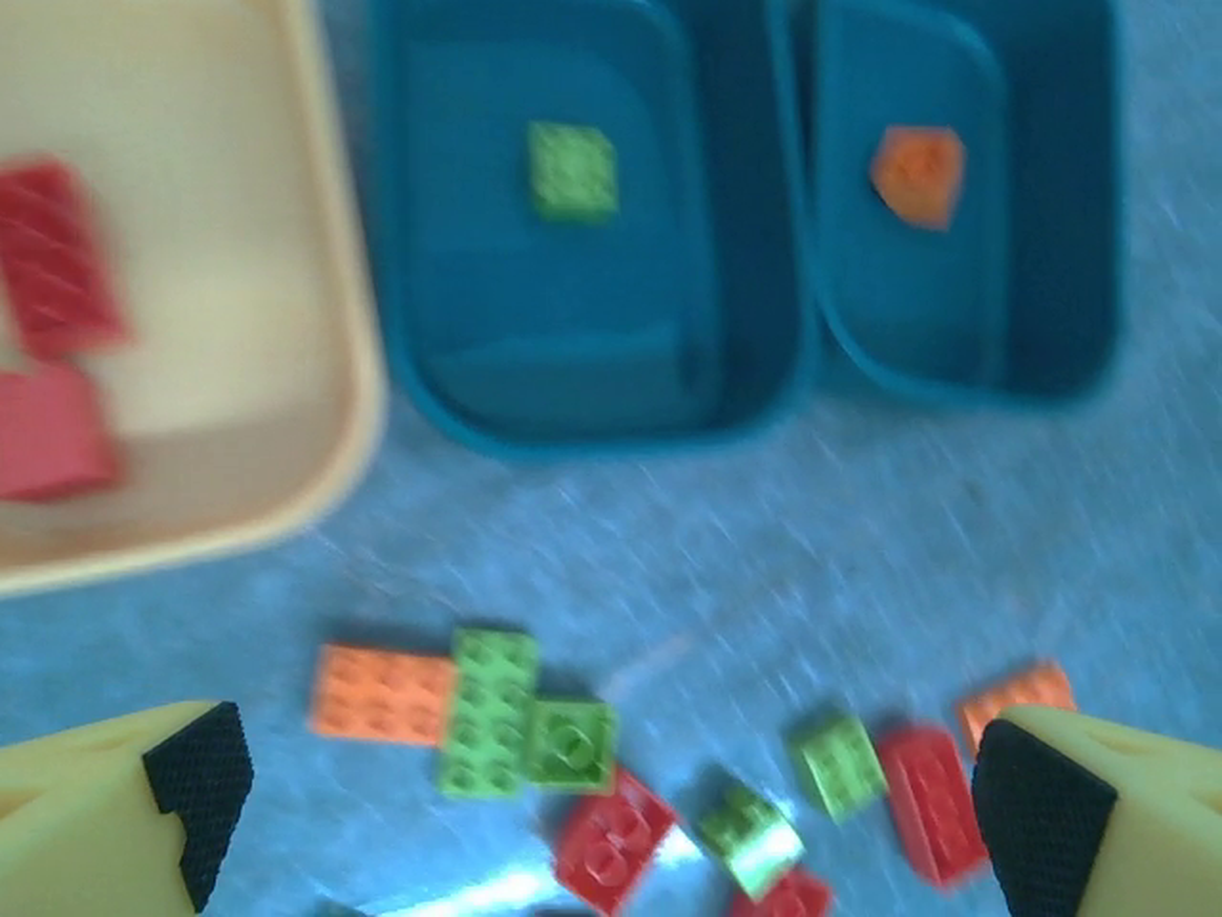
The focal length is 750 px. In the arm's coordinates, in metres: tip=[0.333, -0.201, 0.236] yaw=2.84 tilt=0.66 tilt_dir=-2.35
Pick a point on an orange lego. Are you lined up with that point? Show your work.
Orange lego: at (375, 696)
Spot straight below the gripper: (433, 612)
Offset right in the image ~ -0.024 m
Offset up in the image ~ -0.028 m
Image right, in the arm's axes = (cos(yaw), sin(yaw)) = (cos(2.84), sin(2.84)) = (-0.955, 0.297)
Image up, in the arm's axes = (-sin(yaw), cos(yaw)) = (-0.297, -0.955)
Move = offset right * image right + offset up * image up = -0.024 * (-0.955, 0.297) + (-0.028) * (-0.297, -0.955) = (0.031, 0.020) m
Goal = tip + move = (0.333, -0.201) + (0.031, 0.020) = (0.364, -0.181) m
Distance to move = sqrt(0.031**2 + 0.020**2) = 0.037 m
Lined up (within 0.02 m)? 0.037 >= 0.02, so no
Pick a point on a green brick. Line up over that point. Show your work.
Green brick: at (499, 663)
Spot straight below the gripper: (433, 612)
Offset right in the image ~ 0.025 m
Offset up in the image ~ -0.020 m
Image right, in the arm's axes = (cos(yaw), sin(yaw)) = (cos(2.84), sin(2.84)) = (-0.955, 0.297)
Image up, in the arm's axes = (-sin(yaw), cos(yaw)) = (-0.297, -0.955)
Move = offset right * image right + offset up * image up = 0.025 * (-0.955, 0.297) + (-0.020) * (-0.297, -0.955) = (-0.018, 0.027) m
Goal = tip + move = (0.333, -0.201) + (-0.018, 0.027) = (0.315, -0.174) m
Distance to move = sqrt((-0.018)**2 + 0.027**2) = 0.032 m
Lined up already (within 0.02 m)? 0.032 >= 0.02, so no
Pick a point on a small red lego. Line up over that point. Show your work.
Small red lego: at (613, 835)
Spot straight below the gripper: (433, 612)
Offset right in the image ~ 0.068 m
Offset up in the image ~ -0.088 m
Image right, in the arm's axes = (cos(yaw), sin(yaw)) = (cos(2.84), sin(2.84)) = (-0.955, 0.297)
Image up, in the arm's axes = (-sin(yaw), cos(yaw)) = (-0.297, -0.955)
Move = offset right * image right + offset up * image up = 0.068 * (-0.955, 0.297) + (-0.088) * (-0.297, -0.955) = (-0.039, 0.104) m
Goal = tip + move = (0.333, -0.201) + (-0.039, 0.104) = (0.294, -0.097) m
Distance to move = sqrt((-0.039)**2 + 0.104**2) = 0.111 m
Lined up already (within 0.02 m)? 0.111 >= 0.02, so no
